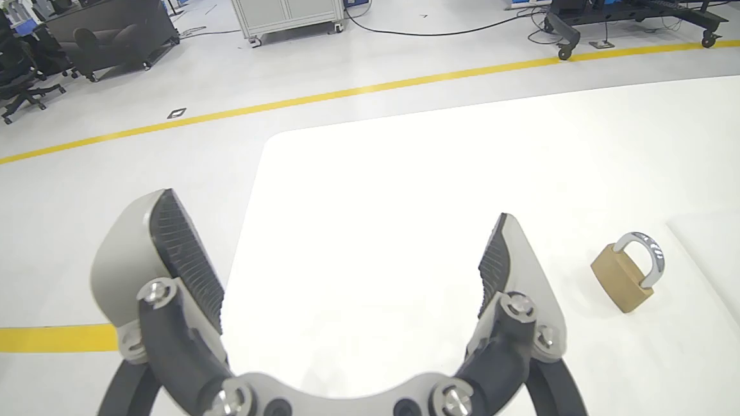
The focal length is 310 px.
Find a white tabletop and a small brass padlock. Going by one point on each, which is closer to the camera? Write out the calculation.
White tabletop: pixel (400, 183), depth ≈ 36.1 cm
Small brass padlock: pixel (621, 278), depth ≈ 22.2 cm
Comparison: 22.2 < 36.1
Closer to the camera: small brass padlock
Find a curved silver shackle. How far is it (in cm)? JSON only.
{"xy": [650, 246], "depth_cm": 19.6}
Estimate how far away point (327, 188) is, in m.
0.373
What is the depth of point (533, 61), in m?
1.885
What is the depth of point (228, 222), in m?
1.351
